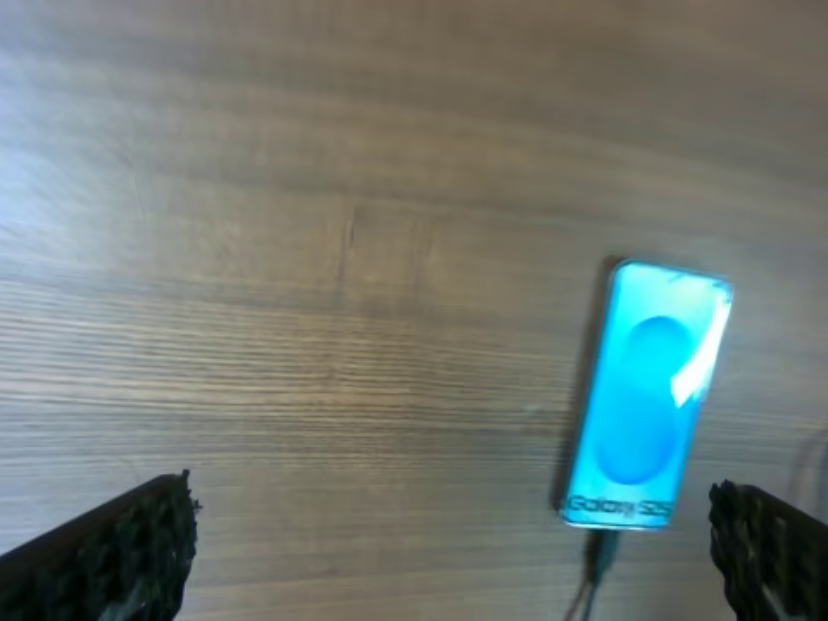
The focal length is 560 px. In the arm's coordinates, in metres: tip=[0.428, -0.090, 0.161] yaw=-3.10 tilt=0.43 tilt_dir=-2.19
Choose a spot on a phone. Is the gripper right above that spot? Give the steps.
Phone: at (668, 304)
Where the gripper would land: (360, 342)
Error right in the image ≈ 0.159 m
Error up in the image ≈ 0.014 m
Image right, in the arm's axes = (cos(yaw), sin(yaw)) = (cos(-3.10), sin(-3.10)) = (-0.999, -0.042)
Image up, in the arm's axes = (-sin(yaw), cos(yaw)) = (0.042, -0.999)
Move = error right × image right + error up × image up = 0.159 × (-0.999, -0.042) + 0.014 × (0.042, -0.999) = (-0.158, -0.021) m
Target = tip + move = (0.428, -0.090) + (-0.158, -0.021) = (0.270, -0.111) m
Distance to move = √((-0.158)² + (-0.021)²) = 0.159 m
Lined up (within 0.02 m)? 0.159 ≥ 0.02, so no
